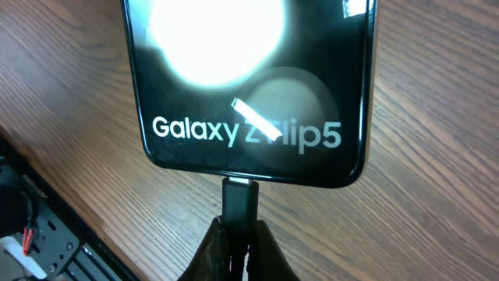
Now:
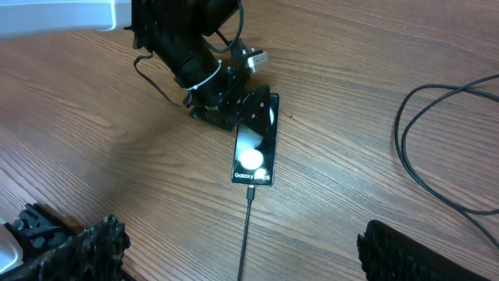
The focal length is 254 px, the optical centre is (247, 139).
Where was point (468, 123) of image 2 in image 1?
out of view
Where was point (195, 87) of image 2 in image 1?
out of view
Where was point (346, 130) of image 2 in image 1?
[451, 116]
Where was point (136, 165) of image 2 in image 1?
[113, 96]
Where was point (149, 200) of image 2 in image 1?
[127, 149]
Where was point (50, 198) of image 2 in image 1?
[1, 116]
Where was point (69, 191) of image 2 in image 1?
[25, 112]
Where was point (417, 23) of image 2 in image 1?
out of view
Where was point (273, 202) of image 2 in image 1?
[300, 197]
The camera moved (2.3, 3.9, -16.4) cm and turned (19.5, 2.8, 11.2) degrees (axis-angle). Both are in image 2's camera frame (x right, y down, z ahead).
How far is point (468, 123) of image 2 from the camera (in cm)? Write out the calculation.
Match in image 1: out of view, so can't triangulate
Depth by eye ≈ 38.4 cm
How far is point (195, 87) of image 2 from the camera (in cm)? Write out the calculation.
Match in image 1: out of view, so can't triangulate
Depth by eye ≈ 32.2 cm
